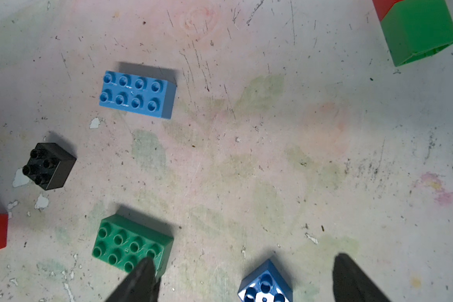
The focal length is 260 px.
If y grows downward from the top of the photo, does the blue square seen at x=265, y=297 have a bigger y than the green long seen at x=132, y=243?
yes

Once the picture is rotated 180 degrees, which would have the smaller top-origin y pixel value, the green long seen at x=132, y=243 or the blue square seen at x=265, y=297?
the blue square

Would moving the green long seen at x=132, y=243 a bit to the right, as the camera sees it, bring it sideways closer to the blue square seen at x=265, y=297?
yes

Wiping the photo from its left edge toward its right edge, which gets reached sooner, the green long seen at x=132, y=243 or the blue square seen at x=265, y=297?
the green long

